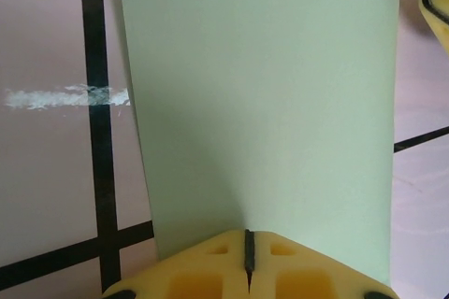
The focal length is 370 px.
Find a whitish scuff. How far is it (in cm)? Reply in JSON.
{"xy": [76, 94], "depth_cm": 6.6}
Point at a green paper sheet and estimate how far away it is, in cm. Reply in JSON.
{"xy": [263, 79], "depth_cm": 9.6}
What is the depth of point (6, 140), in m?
0.059
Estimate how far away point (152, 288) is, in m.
0.065
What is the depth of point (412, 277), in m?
0.175
